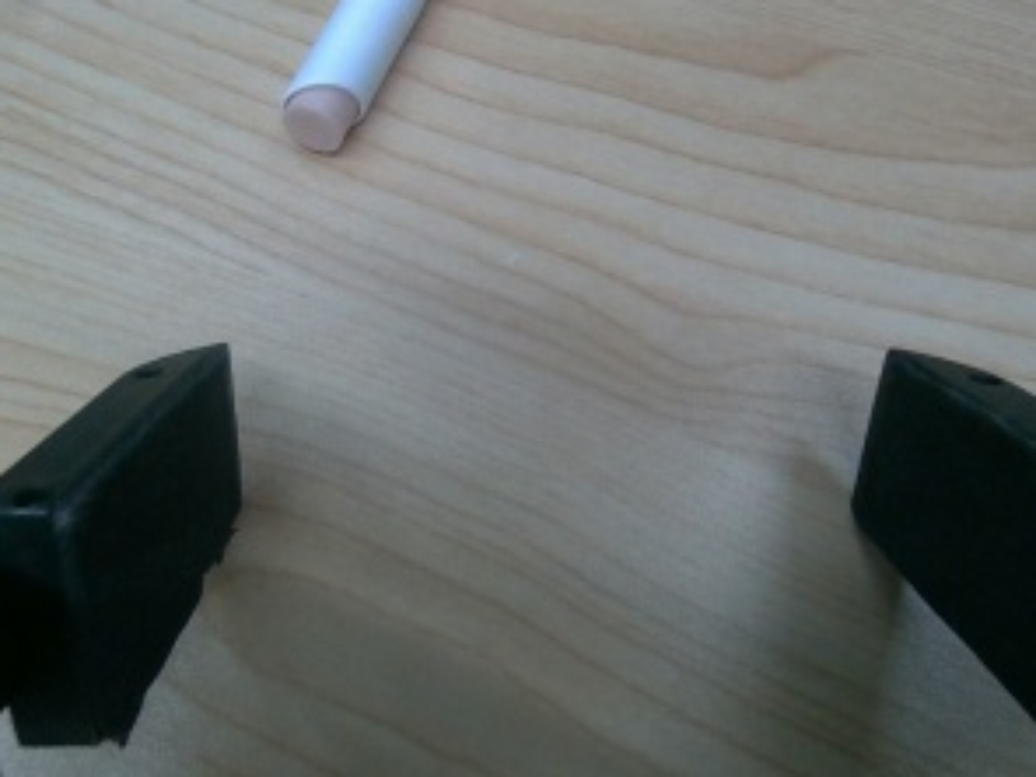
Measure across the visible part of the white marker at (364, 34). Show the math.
Actual size ≈ 1.3 cm
Endpoints: (329, 14), (396, 52)
Apparent size = √((396 - 329)² + (52 - 14)²) = 77 px
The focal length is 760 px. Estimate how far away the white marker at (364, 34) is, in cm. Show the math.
Distance = focal length × actual size / apparent size = 760 × 1.3 / 77 = 12.8 cm
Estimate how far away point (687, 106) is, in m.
0.134
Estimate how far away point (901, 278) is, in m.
0.120
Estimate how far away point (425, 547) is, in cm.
10.1
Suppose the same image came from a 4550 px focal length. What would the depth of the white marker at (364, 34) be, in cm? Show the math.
Distance = focal length × actual size / apparent size = 4550 × 1.3 / 77 = 76.8 cm
